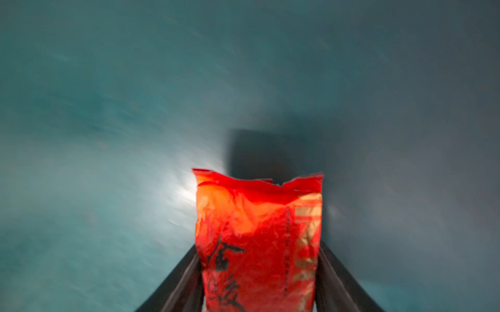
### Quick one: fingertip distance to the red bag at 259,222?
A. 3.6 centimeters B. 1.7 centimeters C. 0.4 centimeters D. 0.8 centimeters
A.

